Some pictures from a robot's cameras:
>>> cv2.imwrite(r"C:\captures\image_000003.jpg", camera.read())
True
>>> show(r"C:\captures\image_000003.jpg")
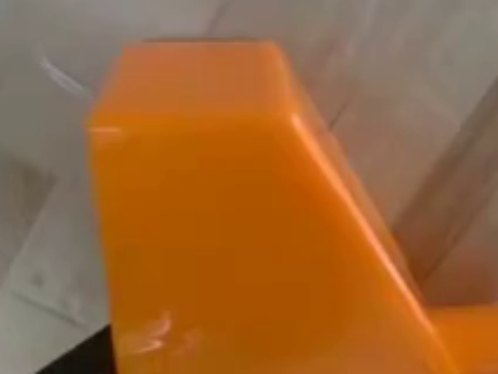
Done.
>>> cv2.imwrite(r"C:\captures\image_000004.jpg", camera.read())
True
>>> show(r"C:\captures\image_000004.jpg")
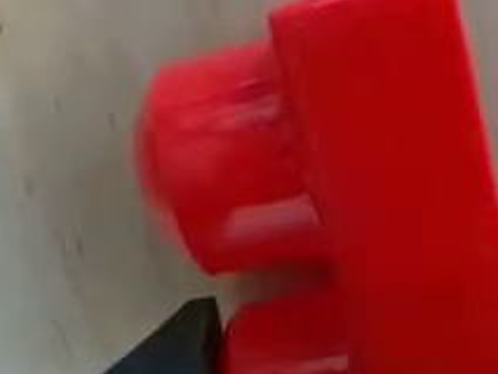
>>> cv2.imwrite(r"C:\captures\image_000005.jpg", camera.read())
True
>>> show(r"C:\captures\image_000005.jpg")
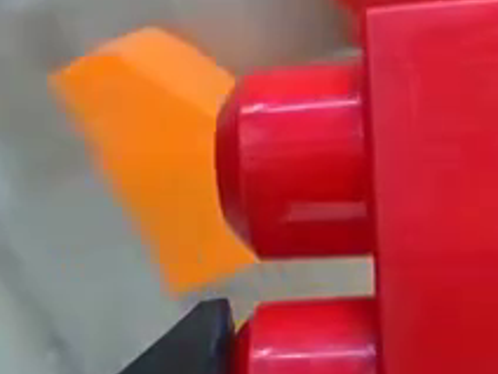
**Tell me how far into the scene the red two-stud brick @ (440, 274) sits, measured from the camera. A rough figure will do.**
3 inches

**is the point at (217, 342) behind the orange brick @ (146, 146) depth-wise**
No

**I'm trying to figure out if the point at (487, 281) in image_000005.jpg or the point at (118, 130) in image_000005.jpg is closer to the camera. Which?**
The point at (487, 281) in image_000005.jpg

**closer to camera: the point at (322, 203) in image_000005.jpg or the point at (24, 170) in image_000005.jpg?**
The point at (322, 203) in image_000005.jpg

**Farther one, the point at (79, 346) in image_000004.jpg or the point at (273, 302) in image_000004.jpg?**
The point at (79, 346) in image_000004.jpg

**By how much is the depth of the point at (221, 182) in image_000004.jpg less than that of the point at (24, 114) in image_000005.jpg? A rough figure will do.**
6 inches

